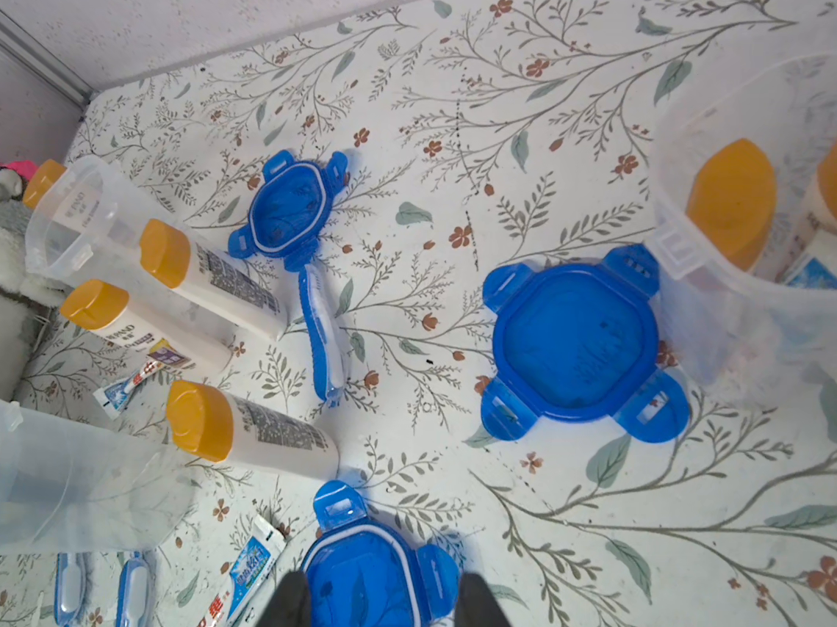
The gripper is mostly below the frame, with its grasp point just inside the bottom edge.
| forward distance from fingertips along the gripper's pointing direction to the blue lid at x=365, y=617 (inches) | 4.7 |
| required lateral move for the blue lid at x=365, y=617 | left |
